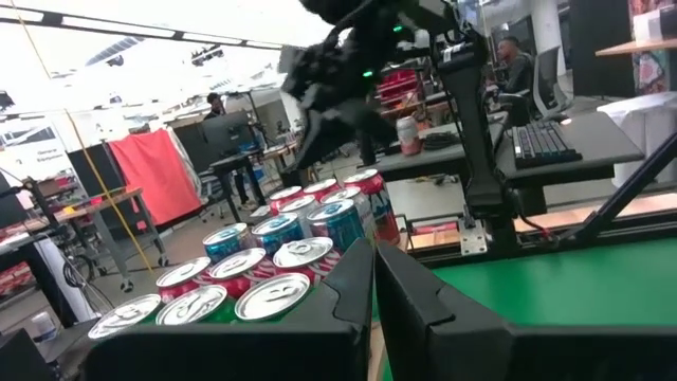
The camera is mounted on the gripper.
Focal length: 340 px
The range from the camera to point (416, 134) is 116.4 centimetres.
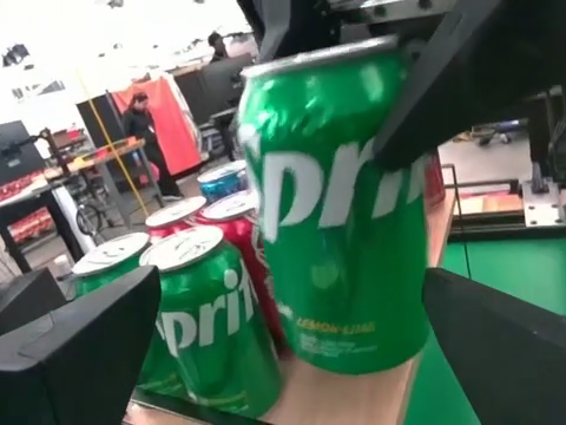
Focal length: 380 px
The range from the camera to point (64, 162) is 289.0 centimetres.
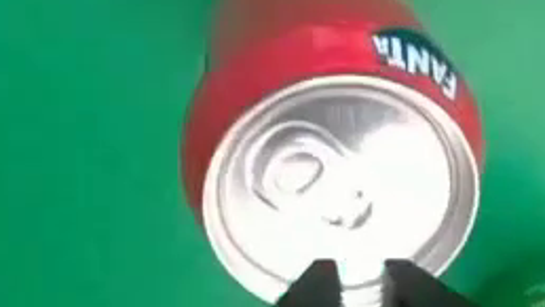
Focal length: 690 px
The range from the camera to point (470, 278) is 29.1 centimetres.
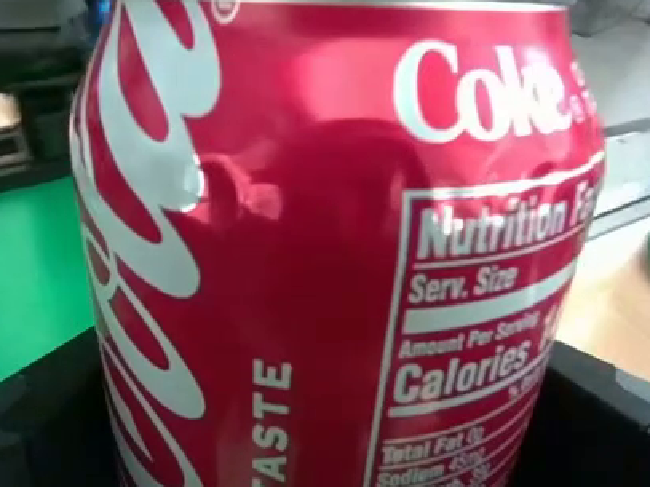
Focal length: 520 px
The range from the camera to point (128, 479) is 7.3 centimetres.
